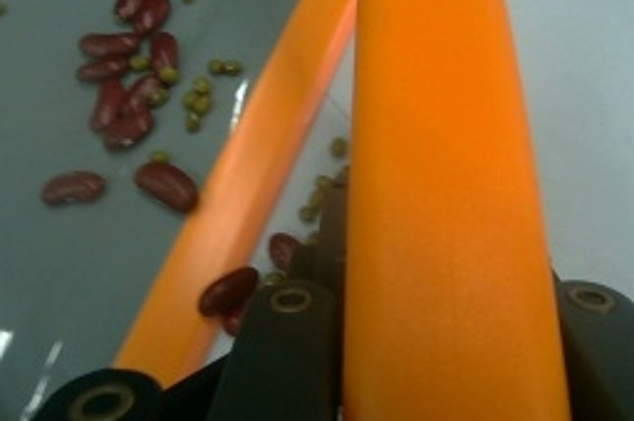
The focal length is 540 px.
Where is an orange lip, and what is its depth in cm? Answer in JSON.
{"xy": [258, 159], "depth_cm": 14.2}
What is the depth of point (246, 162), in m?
0.142
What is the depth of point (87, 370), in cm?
12.4
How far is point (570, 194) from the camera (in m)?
0.137
